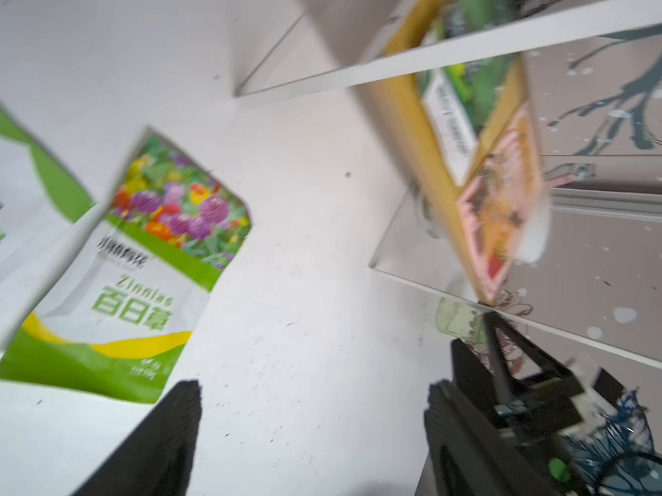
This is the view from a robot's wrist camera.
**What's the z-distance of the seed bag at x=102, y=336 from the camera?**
24.7 cm

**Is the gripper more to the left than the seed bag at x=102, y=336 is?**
no

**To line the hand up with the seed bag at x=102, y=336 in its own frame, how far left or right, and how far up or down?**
left 15.8 cm, down 10.5 cm

